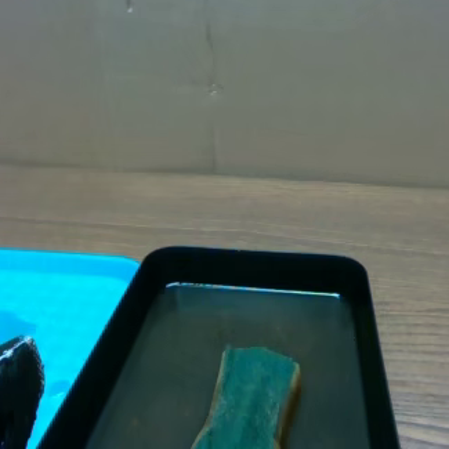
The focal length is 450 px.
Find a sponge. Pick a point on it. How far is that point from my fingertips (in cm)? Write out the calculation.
Where the fingertips would meet: pixel (252, 363), depth: about 9.5 cm
Sponge: pixel (254, 380), depth: about 27.9 cm
Ahead = object depth - fingertip depth = 27.9 - 9.5 = 18.4 cm
Right of the fingertips: about 0.1 cm
Down from the fingertips: about 7.9 cm
Total distance = sqrt(ahead^2 + right^2 + down^2) = sqrt(18.4^2 + 0.1^2 + 7.9^2) = 20.0 cm
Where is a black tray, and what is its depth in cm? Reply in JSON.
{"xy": [259, 263], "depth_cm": 39.2}
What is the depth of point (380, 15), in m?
0.527
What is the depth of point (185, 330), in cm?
35.7
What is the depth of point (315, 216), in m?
0.534
